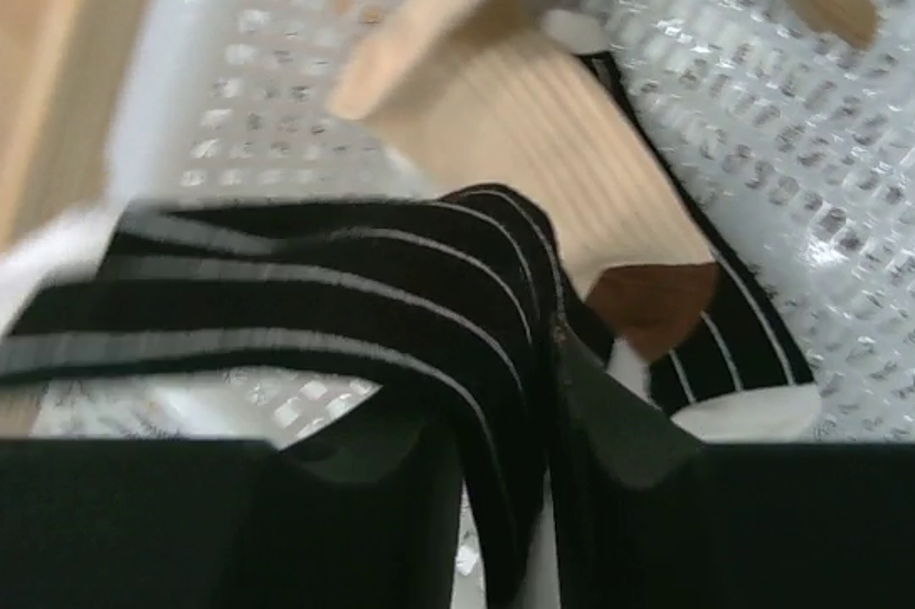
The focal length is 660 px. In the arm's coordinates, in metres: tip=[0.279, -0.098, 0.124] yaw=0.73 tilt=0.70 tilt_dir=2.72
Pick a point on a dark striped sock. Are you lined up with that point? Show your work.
Dark striped sock: pixel (313, 280)
Spot straight below the gripper: (588, 247)
Offset right in the picture ≈ -0.014 m
Offset up in the picture ≈ 0.025 m, ignoring height (the point only appears below the landing spot because of the viewpoint)
Picture right, in the arm's axes = (cos(yaw), sin(yaw)) = (cos(0.73), sin(0.73)) = (0.745, 0.667)
Picture up, in the arm's axes = (-sin(yaw), cos(yaw)) = (-0.667, 0.745)
Move = offset right · picture right + offset up · picture up = -0.014 · (0.745, 0.667) + 0.025 · (-0.667, 0.745) = (-0.027, 0.009) m
New position = tip + move = (0.279, -0.098) + (-0.027, 0.009) = (0.252, -0.089) m
Distance to move = √((-0.027)² + 0.009²) = 0.028 m
Lined up (within 0.02 m)? 0.028 ≥ 0.02, so no
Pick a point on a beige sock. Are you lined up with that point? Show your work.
Beige sock: pixel (530, 157)
Spot straight below the gripper: (588, 247)
Offset right in the picture ≈ -0.020 m
Offset up in the picture ≈ 0.030 m
Picture right, in the arm's axes = (cos(yaw), sin(yaw)) = (cos(0.73), sin(0.73)) = (0.745, 0.667)
Picture up, in the arm's axes = (-sin(yaw), cos(yaw)) = (-0.667, 0.745)
Move = offset right · picture right + offset up · picture up = -0.020 · (0.745, 0.667) + 0.030 · (-0.667, 0.745) = (-0.035, 0.009) m
New position = tip + move = (0.279, -0.098) + (-0.035, 0.009) = (0.244, -0.089) m
Distance to move = √((-0.035)² + 0.009²) = 0.036 m
Lined up (within 0.02 m)? 0.036 ≥ 0.02, so no
